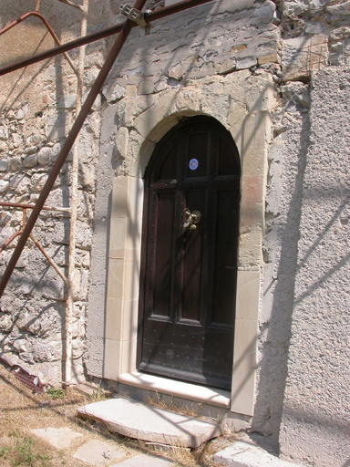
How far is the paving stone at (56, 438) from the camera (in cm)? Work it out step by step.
Edge pixels: (31, 433), (81, 433)
Physical span: about 34.9 cm
Apparent span = 81 - 31 = 50 px
Focal length: about 460 px
Depth = focal length * physical span / apparent span = 460 * 34.9 / 50 = 321.1 cm
